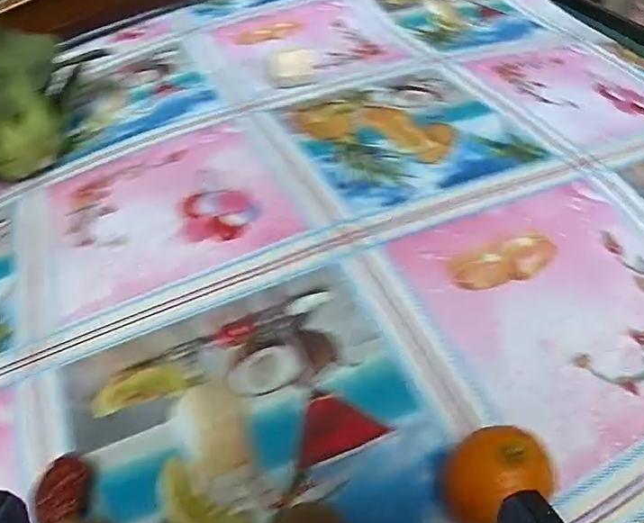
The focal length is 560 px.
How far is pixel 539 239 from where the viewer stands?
9.29 inches

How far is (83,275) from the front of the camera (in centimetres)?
24.5

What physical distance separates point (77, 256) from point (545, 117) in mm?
278

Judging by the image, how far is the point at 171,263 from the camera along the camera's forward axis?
244 millimetres

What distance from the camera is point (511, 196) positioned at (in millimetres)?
258

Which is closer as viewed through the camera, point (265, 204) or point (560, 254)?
point (560, 254)

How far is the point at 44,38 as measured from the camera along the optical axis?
31.5 centimetres

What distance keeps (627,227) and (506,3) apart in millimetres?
312

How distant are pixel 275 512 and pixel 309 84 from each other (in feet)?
0.930

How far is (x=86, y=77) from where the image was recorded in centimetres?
41.1

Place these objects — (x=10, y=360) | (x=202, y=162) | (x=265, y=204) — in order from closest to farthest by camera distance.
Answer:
(x=10, y=360), (x=265, y=204), (x=202, y=162)

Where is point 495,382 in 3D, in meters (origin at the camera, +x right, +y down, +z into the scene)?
(0.062, 0.041, 0.186)

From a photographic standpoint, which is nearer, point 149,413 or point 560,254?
point 149,413

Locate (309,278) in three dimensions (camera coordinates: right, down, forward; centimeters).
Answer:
(-0.5, 0.7, 22.9)

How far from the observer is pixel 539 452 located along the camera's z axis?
140 mm

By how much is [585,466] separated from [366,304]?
0.338 feet

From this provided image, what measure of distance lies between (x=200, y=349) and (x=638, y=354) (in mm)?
171

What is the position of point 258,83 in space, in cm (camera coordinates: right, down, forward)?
(-4.2, -12.5, 37.1)

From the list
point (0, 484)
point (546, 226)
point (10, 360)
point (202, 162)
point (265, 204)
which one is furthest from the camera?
point (202, 162)

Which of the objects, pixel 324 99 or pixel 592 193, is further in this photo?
pixel 324 99

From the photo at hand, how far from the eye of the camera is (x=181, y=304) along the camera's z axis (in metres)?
0.224

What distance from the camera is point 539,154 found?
285mm

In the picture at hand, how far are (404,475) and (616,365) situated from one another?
0.094 m
